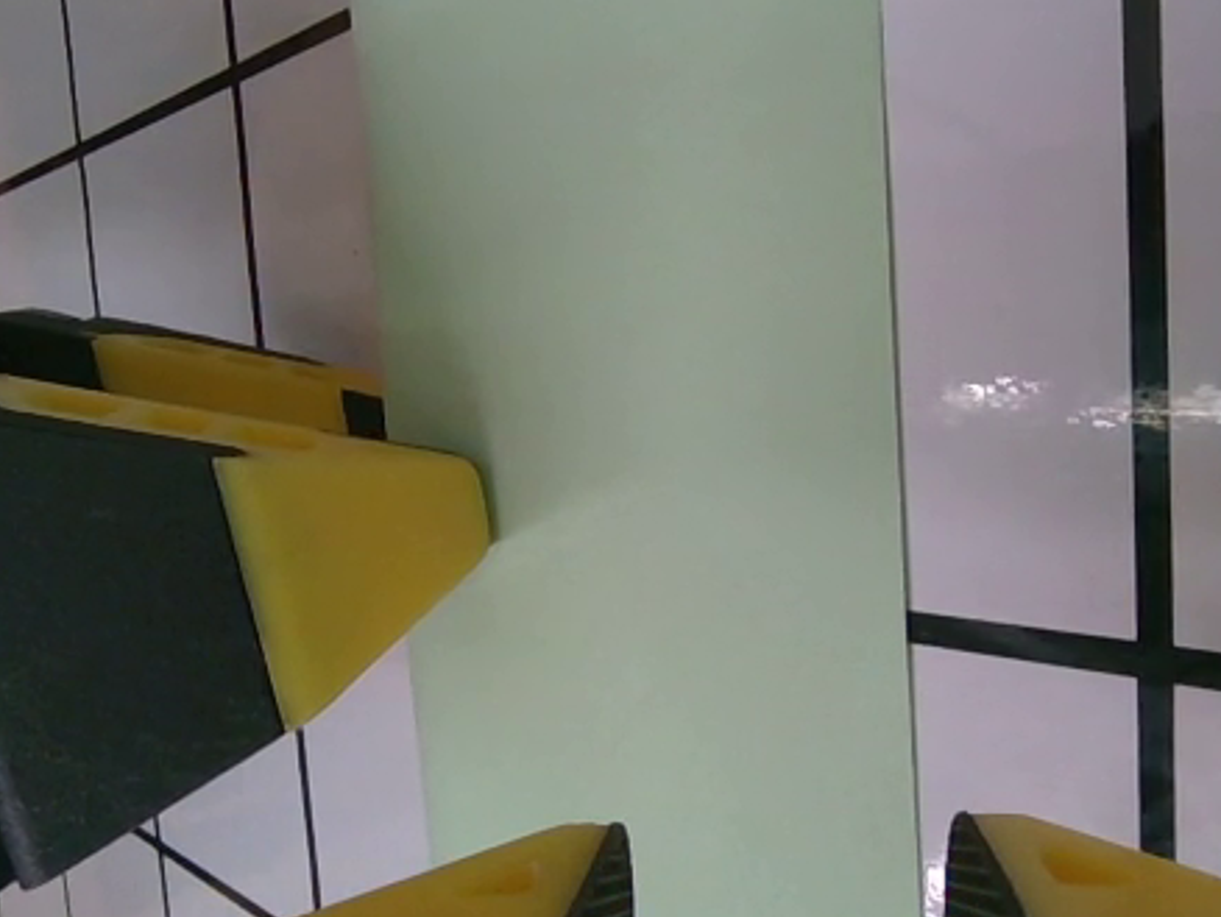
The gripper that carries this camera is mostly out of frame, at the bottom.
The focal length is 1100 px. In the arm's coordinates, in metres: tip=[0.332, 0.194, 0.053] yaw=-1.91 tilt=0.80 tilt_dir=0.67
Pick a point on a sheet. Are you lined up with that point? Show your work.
Sheet: pixel (642, 291)
Where the gripper would land if lowered straight down: (1038, 745)
Gap right in the image ~ -0.061 m
Gap up in the image ~ 0.055 m
Image right, in the arm's axes = (cos(yaw), sin(yaw)) = (cos(-1.91), sin(-1.91)) = (-0.333, -0.943)
Image up, in the arm's axes = (-sin(yaw), cos(yaw)) = (0.943, -0.333)
Move = gap right * image right + gap up * image up = -0.061 * (-0.333, -0.943) + 0.055 * (0.943, -0.333) = (0.072, 0.039) m
Goal = tip + move = (0.332, 0.194) + (0.072, 0.039) = (0.404, 0.233) m
Distance to move = sqrt(0.072**2 + 0.039**2) = 0.082 m
Lined up (within 0.02 m)? 0.082 >= 0.02, so no
